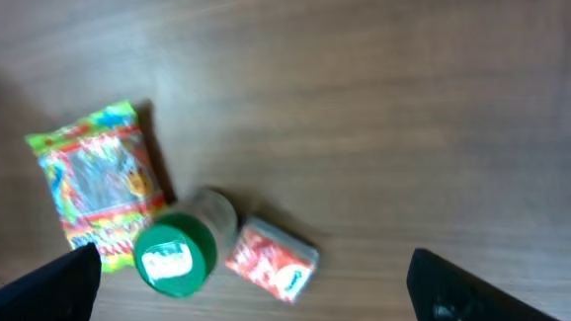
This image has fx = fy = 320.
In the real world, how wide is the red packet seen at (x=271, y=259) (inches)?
Roughly 2.7 inches
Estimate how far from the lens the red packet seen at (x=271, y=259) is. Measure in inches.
Roughly 11.2 inches
